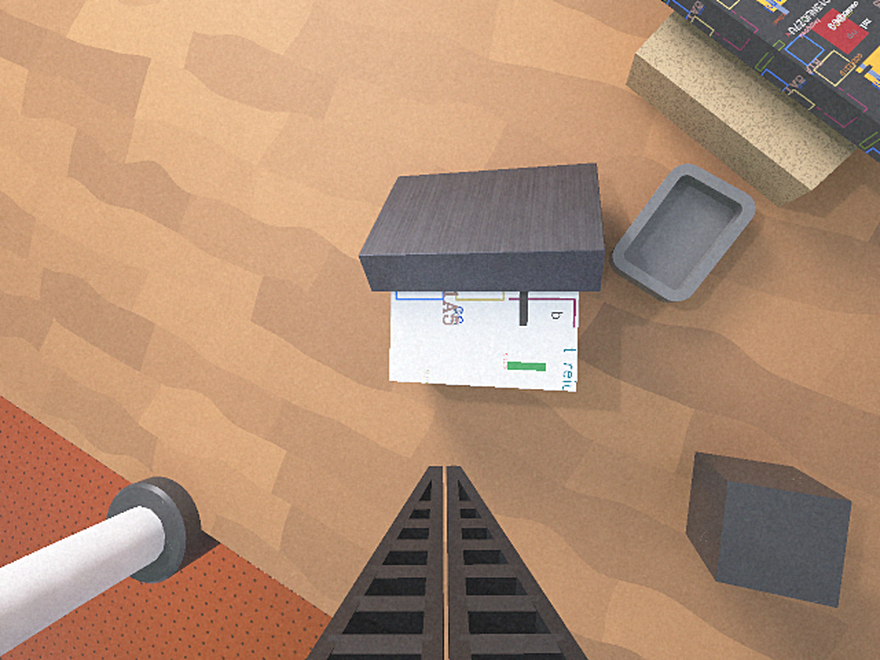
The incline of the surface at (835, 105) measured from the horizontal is 69 degrees.
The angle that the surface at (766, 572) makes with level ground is 0 degrees.
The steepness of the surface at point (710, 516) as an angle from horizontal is 90 degrees.
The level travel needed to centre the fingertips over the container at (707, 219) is 140 mm.
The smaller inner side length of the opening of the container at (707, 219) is 42 mm.
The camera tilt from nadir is 15 degrees.
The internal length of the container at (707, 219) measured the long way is 64 mm.
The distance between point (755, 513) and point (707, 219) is 177 mm.
